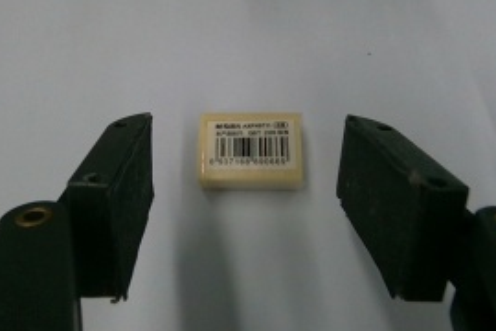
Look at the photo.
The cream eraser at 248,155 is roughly 3.1 cm across.
